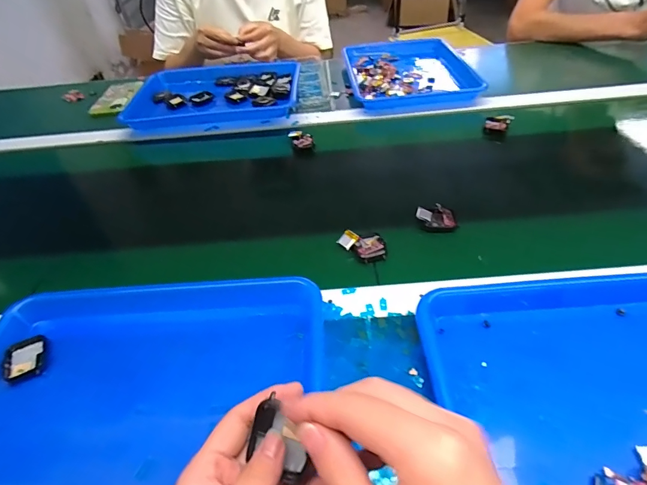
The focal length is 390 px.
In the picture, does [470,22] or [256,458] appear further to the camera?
[470,22]

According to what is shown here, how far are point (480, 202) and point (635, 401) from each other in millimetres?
412

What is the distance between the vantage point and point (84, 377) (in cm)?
41.5

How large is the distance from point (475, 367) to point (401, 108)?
528 mm

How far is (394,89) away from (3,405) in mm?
738

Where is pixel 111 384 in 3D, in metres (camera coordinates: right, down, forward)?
(-0.233, 0.156, 0.433)

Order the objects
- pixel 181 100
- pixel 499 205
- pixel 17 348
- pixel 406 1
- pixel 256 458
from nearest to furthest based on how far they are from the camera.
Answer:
pixel 256 458
pixel 17 348
pixel 499 205
pixel 181 100
pixel 406 1

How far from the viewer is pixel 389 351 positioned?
1.254 ft

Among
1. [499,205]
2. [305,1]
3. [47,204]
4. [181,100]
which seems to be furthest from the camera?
[47,204]

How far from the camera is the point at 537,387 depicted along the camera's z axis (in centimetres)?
34.3

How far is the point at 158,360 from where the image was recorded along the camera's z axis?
45.4 cm

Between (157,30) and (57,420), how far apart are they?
928 millimetres

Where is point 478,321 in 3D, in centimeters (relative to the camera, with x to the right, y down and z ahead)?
(15.1, 7.7, 38.4)

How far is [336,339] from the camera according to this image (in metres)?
0.397

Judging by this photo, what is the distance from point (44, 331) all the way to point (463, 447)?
442 millimetres

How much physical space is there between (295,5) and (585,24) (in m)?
0.656

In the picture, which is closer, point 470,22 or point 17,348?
point 17,348

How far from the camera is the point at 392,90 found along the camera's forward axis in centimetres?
75.9

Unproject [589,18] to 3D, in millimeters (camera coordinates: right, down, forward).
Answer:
(572, -483, 849)

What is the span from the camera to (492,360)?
0.359m

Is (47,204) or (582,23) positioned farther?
(47,204)

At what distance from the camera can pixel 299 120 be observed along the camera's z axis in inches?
28.49

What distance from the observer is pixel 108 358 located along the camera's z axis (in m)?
0.424
